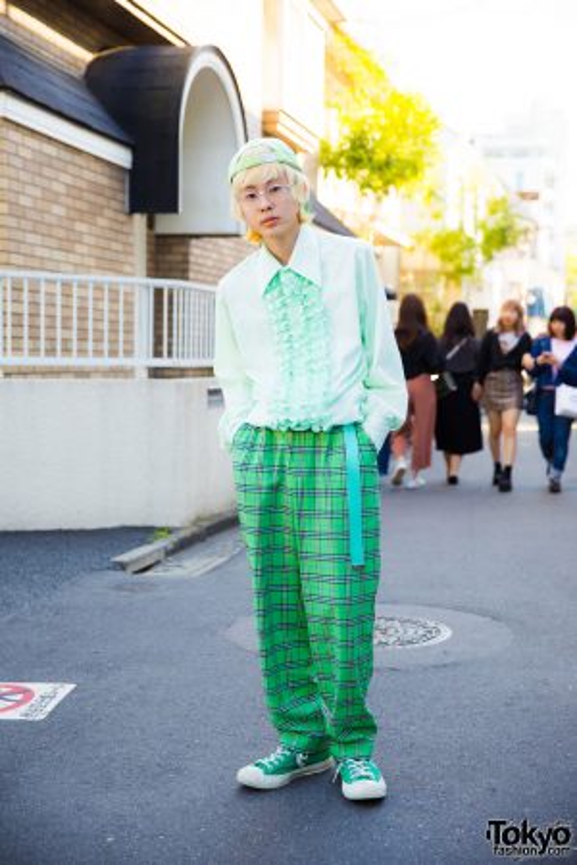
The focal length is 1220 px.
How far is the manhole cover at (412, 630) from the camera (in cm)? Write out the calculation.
Edge pixels: (374, 631), (450, 635)
Physical span ≈ 37.9 cm
Span in the image = √((450 - 374)² + (635 - 631)²) = 76 px
Depth = focal length × physical span / span in the image = 1220 × 37.9 / 76 = 608.4 cm
